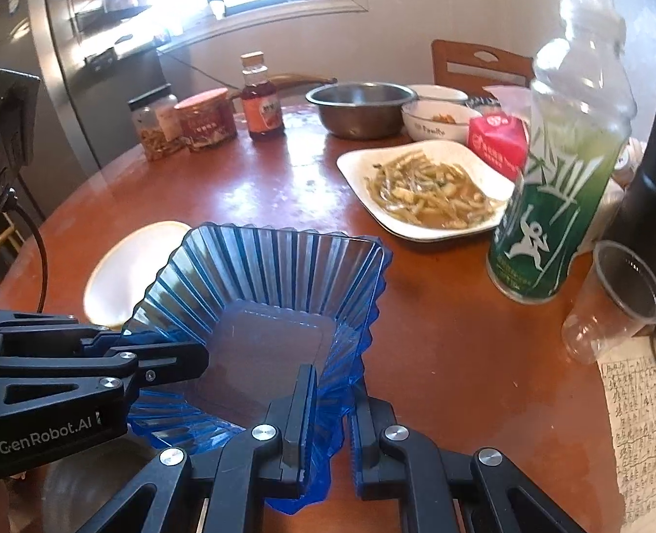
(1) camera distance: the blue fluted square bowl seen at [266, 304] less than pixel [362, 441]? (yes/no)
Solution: no
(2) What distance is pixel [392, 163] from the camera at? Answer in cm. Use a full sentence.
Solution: The range from the camera to pixel [392, 163] is 31.9 centimetres.
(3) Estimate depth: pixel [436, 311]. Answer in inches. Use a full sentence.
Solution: The z-distance from the camera to pixel [436, 311] is 8.1 inches.
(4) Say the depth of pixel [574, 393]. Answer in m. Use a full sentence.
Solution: From the viewpoint of this photo, pixel [574, 393] is 0.142 metres away.
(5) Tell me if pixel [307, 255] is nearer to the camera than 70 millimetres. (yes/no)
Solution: no
